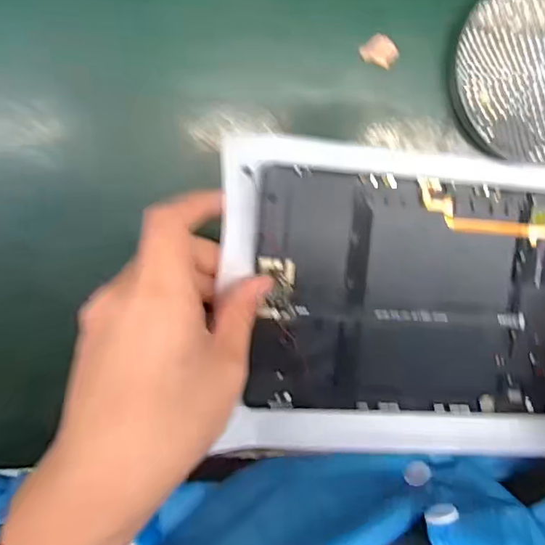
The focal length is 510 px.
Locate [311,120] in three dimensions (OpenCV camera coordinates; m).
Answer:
(0.025, -0.093, 0.303)

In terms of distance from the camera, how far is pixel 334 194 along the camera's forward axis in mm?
314

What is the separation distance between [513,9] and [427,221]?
142 millimetres

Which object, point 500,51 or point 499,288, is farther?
point 499,288

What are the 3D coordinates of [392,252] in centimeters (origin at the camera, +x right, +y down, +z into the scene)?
(7.8, -1.3, 32.1)

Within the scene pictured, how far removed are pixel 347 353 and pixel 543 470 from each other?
260 millimetres

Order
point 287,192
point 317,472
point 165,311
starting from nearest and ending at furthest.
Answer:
point 165,311, point 287,192, point 317,472

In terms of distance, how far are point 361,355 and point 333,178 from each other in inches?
4.66

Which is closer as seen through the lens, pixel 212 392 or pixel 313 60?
pixel 212 392

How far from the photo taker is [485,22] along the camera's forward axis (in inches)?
10.78

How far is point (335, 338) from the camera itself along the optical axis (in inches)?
13.23

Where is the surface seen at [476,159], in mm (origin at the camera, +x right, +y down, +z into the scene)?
(131, -72, 301)

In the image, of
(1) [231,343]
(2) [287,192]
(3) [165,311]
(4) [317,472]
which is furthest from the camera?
(4) [317,472]

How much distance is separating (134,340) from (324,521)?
8.50 inches

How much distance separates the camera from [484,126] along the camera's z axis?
0.963 feet

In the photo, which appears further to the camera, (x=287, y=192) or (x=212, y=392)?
(x=287, y=192)

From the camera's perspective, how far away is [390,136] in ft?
1.00

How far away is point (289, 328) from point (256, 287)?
0.133ft

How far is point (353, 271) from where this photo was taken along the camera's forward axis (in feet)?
1.07

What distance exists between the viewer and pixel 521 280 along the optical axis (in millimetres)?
319

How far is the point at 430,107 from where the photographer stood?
0.30 metres

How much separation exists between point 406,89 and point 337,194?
80mm

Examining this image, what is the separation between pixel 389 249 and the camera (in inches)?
12.60
